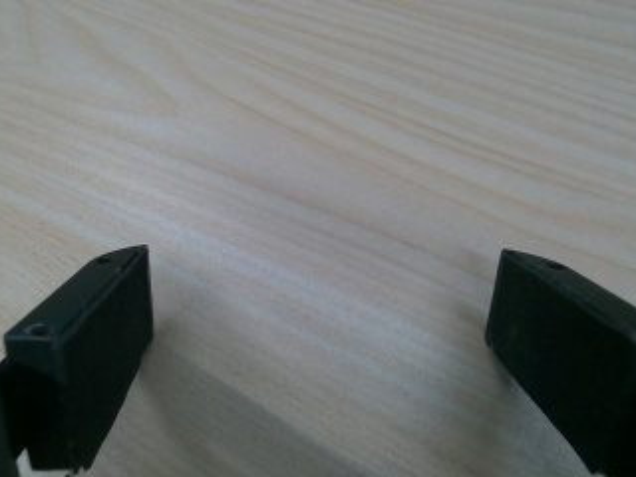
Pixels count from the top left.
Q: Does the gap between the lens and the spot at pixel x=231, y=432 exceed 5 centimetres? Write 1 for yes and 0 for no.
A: 1
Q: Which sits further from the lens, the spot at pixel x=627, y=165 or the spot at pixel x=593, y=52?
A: The spot at pixel x=593, y=52
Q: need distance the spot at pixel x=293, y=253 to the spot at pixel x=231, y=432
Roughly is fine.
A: 5 centimetres
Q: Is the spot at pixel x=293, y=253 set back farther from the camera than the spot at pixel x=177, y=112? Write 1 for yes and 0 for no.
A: 0
